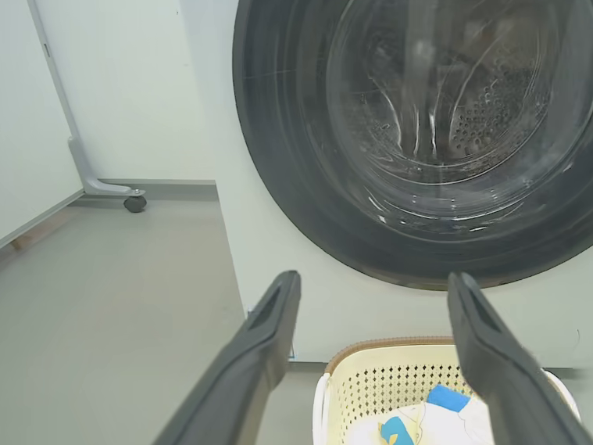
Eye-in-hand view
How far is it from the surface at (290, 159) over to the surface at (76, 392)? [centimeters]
55.4 cm
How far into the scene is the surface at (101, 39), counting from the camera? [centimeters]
111.2 cm
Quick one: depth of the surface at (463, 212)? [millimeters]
468 mm
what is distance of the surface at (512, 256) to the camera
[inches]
17.0 in
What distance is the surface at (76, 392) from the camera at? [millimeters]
695 mm
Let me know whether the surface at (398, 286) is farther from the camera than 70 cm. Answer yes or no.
no
